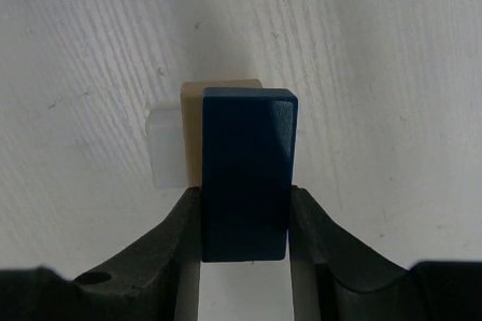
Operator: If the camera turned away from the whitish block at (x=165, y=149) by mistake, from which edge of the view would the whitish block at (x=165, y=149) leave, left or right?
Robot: left
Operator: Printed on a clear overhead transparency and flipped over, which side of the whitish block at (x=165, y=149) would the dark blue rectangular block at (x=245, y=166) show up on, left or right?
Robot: left
